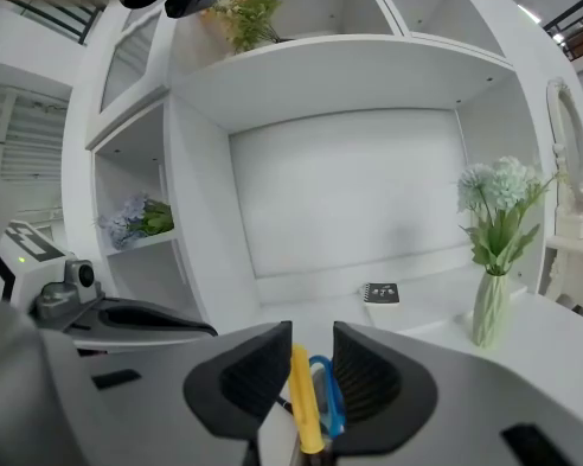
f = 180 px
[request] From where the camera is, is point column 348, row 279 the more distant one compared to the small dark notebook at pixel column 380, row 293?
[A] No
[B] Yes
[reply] [B]
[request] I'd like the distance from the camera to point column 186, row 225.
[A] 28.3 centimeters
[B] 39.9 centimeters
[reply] [A]
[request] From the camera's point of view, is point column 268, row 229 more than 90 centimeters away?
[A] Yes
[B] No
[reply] [B]
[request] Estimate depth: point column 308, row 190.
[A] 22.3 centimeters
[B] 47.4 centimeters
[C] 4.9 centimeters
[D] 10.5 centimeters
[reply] [B]
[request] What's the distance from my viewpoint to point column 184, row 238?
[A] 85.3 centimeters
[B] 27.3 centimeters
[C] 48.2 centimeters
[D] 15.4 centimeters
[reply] [B]
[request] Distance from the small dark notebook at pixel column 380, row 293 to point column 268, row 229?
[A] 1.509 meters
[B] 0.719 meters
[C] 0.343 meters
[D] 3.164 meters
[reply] [C]
